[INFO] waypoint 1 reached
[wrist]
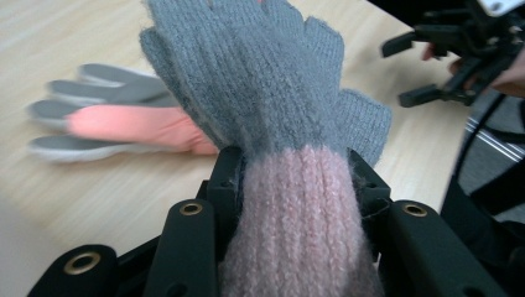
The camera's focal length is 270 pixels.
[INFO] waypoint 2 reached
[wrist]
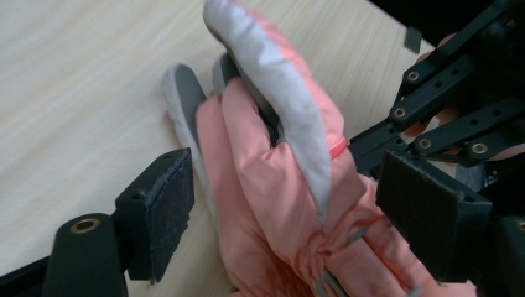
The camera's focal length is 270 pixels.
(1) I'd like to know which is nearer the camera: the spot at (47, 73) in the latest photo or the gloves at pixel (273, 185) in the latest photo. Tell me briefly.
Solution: Pretty sure it's the gloves at pixel (273, 185) in the latest photo.
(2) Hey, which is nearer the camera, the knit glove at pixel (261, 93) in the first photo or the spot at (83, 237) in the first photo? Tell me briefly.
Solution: The knit glove at pixel (261, 93) in the first photo is the nearer one.
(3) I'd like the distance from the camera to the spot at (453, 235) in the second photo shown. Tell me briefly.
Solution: The camera is 6.5 centimetres from the spot at (453, 235) in the second photo shown.
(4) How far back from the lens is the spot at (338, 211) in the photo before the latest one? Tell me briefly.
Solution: Its depth is about 6.9 centimetres.
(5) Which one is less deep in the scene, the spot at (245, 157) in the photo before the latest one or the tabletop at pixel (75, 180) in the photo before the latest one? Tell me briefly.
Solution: Looks like the spot at (245, 157) in the photo before the latest one.
